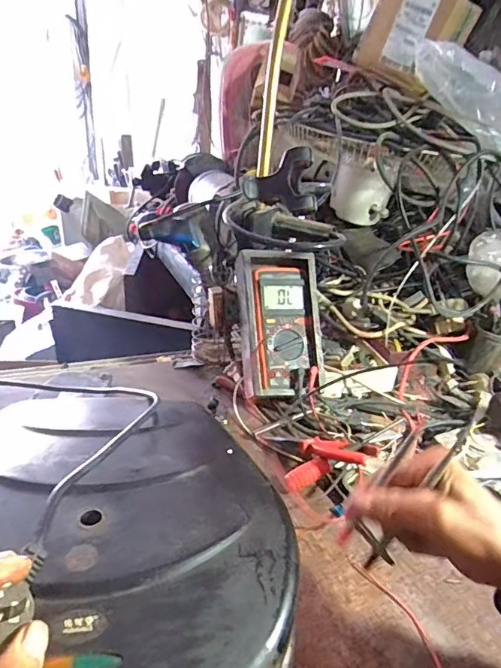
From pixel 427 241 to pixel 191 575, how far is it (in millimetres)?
776

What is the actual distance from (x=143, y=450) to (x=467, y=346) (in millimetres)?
655

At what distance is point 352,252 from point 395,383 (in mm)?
417

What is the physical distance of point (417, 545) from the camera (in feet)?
1.186

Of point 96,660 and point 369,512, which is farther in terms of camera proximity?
point 369,512

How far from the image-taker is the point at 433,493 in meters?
0.342

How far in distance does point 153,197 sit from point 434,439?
1.415m

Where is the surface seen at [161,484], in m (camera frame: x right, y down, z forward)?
(-0.072, 0.122, 0.390)

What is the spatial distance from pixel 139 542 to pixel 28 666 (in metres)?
0.117

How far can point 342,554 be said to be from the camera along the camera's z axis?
48.2 cm

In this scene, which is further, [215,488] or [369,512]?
[215,488]

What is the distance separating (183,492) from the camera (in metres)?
0.383

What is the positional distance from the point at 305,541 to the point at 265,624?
0.197 meters

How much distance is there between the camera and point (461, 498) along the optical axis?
13.35 inches

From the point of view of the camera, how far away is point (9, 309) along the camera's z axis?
2531mm

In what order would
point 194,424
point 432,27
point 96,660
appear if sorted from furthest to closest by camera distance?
1. point 432,27
2. point 194,424
3. point 96,660

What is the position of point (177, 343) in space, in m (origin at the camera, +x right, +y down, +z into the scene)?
(-0.151, 0.020, 1.017)

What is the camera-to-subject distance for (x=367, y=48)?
3.795 feet

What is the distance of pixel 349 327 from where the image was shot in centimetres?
82.6

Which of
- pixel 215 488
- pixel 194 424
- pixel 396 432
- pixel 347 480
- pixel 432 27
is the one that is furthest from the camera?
pixel 432 27

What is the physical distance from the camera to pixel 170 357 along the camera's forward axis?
2.725 ft

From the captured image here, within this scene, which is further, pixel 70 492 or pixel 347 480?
pixel 347 480

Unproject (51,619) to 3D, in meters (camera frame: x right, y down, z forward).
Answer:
(-0.119, 0.170, 0.286)
